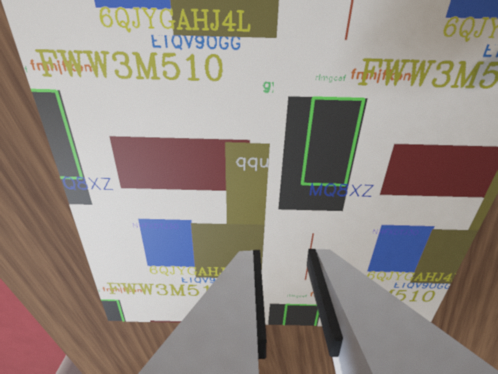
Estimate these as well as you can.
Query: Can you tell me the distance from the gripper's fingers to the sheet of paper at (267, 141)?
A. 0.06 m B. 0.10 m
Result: A. 0.06 m
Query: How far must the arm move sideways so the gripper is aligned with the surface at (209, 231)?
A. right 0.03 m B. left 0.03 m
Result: B. left 0.03 m
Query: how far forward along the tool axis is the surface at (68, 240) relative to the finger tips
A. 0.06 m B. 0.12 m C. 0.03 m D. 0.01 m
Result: A. 0.06 m
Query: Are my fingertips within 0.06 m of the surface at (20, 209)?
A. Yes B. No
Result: B. No
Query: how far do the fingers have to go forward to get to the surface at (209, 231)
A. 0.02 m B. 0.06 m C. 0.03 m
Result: B. 0.06 m
